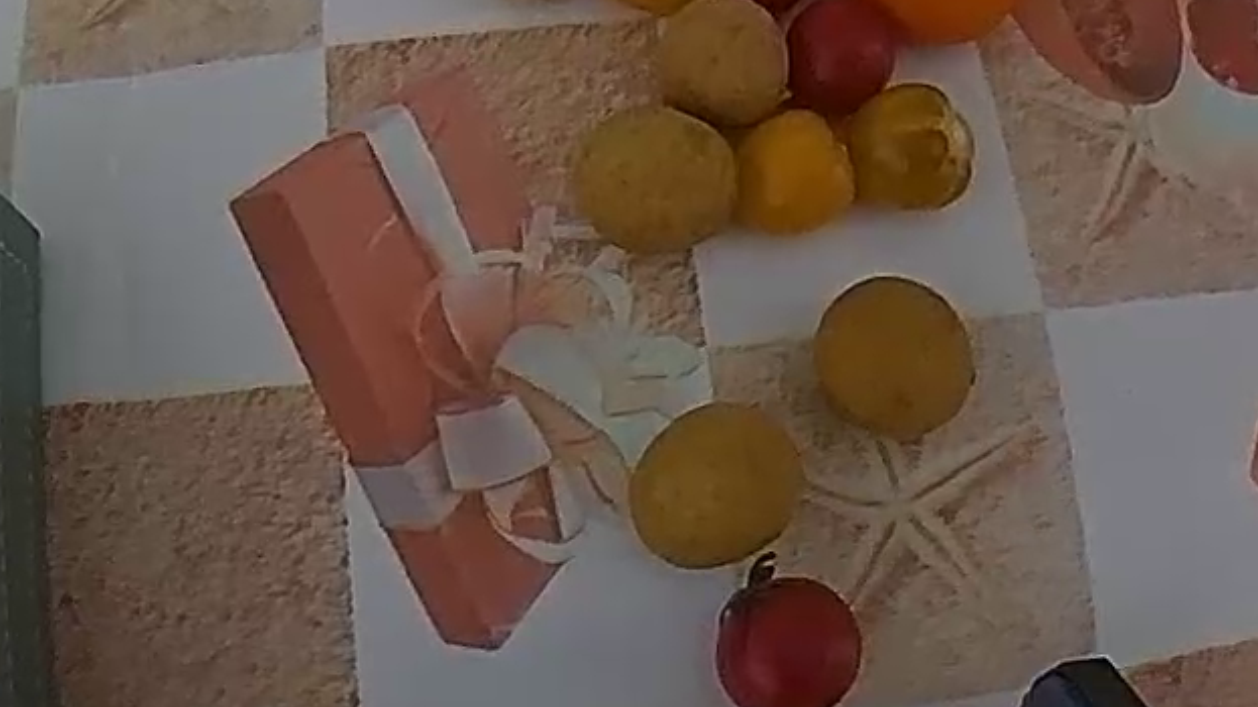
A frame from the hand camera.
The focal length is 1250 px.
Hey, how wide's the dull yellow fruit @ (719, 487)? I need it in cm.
2.7
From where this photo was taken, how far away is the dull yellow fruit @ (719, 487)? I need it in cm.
18.6
